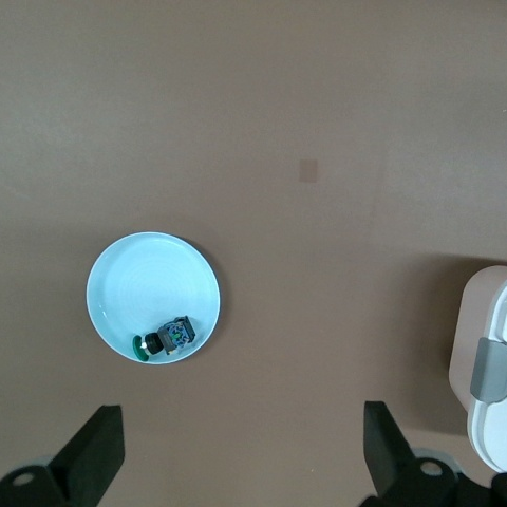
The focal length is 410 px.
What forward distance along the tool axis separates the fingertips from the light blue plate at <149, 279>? 40.8 cm
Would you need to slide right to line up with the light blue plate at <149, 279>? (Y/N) N
